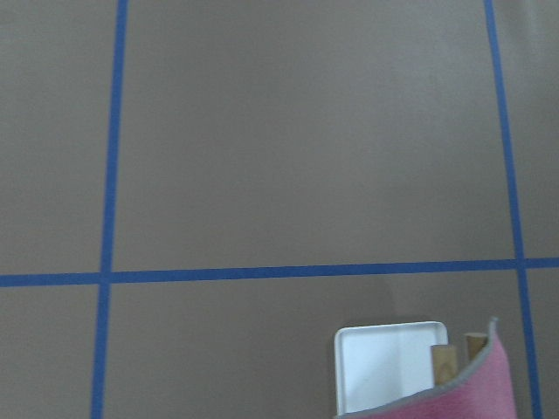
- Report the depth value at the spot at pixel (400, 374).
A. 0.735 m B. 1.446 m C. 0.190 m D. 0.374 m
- D
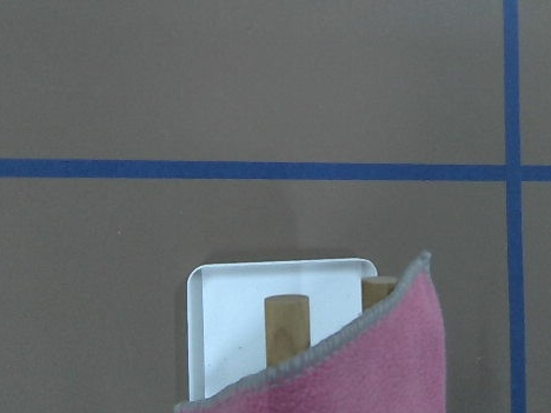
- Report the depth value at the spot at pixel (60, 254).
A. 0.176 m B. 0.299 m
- B
